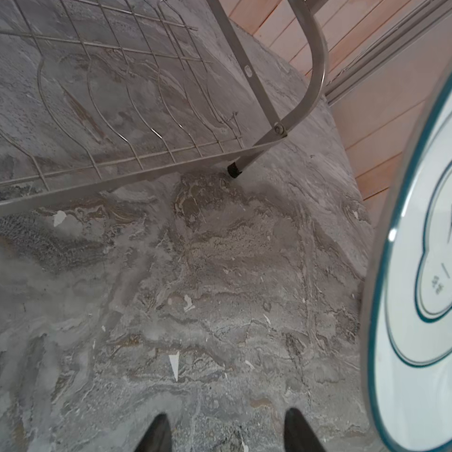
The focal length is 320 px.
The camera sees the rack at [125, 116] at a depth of 291 mm.
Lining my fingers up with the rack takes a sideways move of 95 mm left.
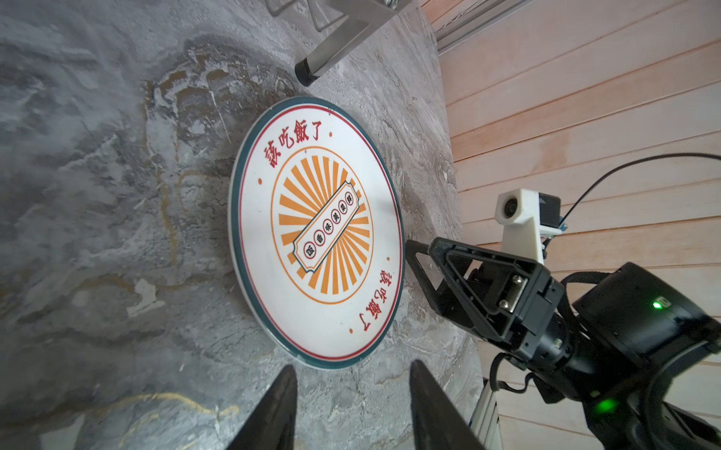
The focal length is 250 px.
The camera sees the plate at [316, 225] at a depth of 181 mm.
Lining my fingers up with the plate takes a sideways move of 27 mm left.
